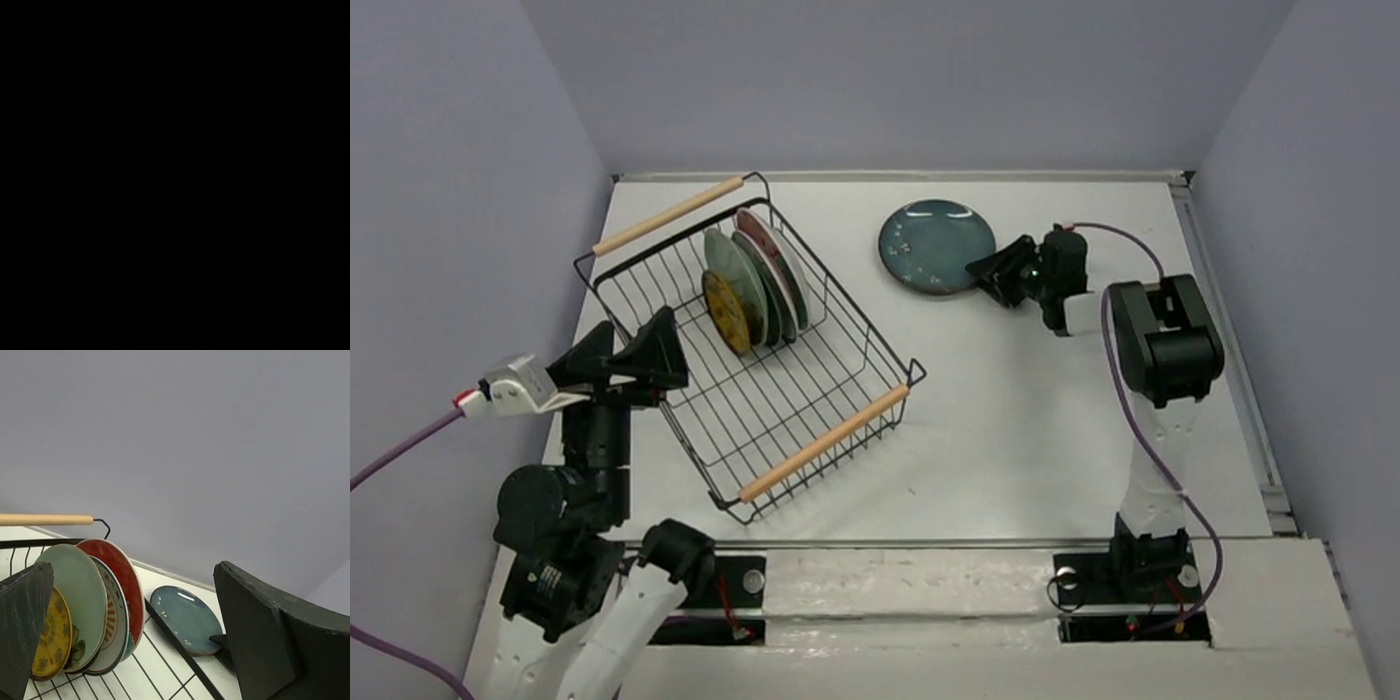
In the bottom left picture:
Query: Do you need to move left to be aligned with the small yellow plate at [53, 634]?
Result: yes
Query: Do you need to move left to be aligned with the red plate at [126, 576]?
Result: yes
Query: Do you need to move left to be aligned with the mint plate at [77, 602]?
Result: yes
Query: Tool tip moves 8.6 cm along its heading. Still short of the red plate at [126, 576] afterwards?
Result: yes
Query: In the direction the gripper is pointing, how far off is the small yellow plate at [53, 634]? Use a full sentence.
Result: Projected onto the approach axis, the distance from the fingertips to the small yellow plate at [53, 634] comes to 7.9 cm.
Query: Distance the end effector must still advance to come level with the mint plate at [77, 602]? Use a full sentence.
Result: The along-axis distance from the fingertips to the mint plate at [77, 602] works out to 12.1 cm.
